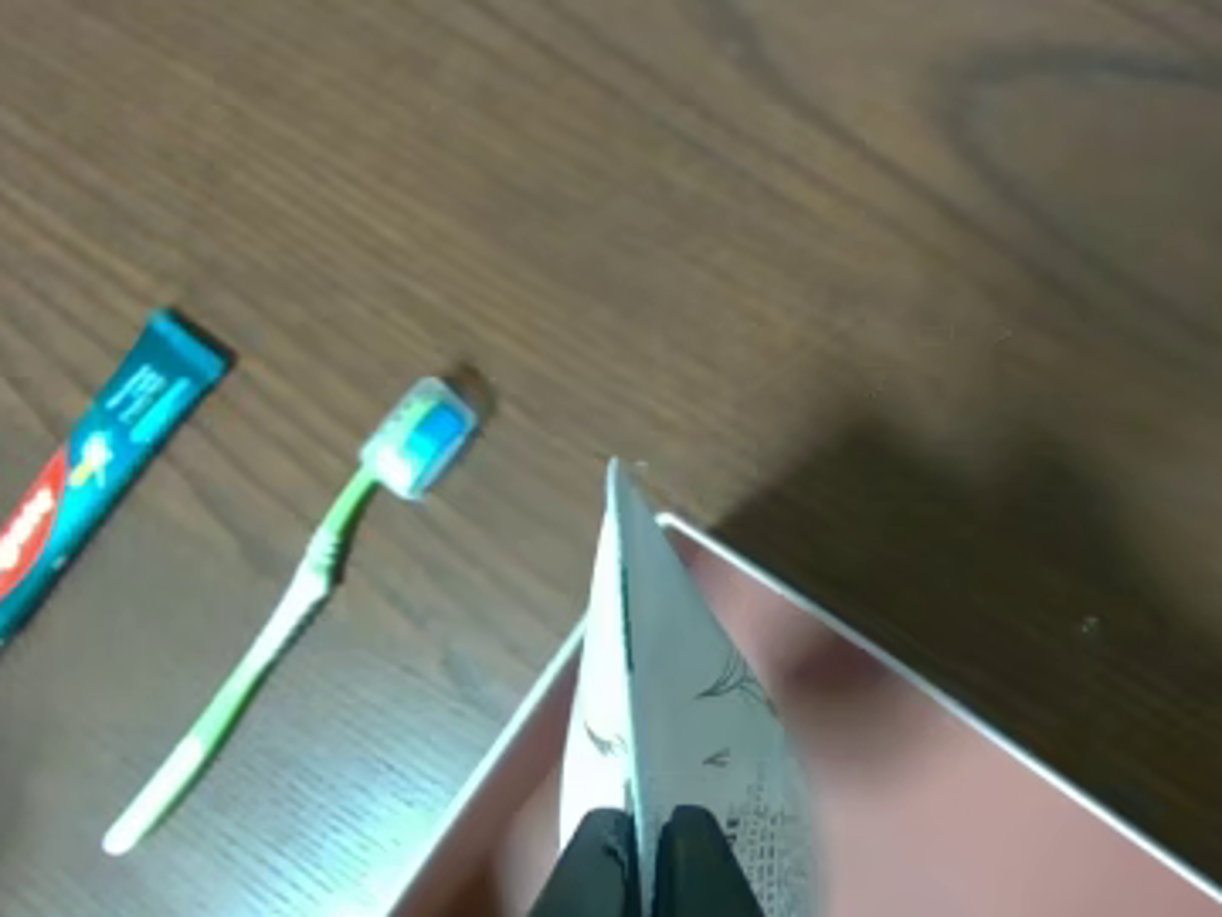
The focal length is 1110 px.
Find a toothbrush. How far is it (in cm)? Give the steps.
Pixel: (426, 433)
Opposite edges: (102, 838), (455, 395)
Apparent span = sqrt((455 - 102)^2 + (838 - 395)^2) = 566 px
True span ≈ 19.4 cm
Distance = focal length * true span / apparent span = 1110 * 19.4 / 566 = 38.0 cm
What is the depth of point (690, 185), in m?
0.357
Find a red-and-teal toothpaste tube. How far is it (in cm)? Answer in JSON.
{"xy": [168, 375], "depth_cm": 37.0}
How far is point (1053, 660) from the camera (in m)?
0.325
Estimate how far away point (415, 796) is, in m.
0.354
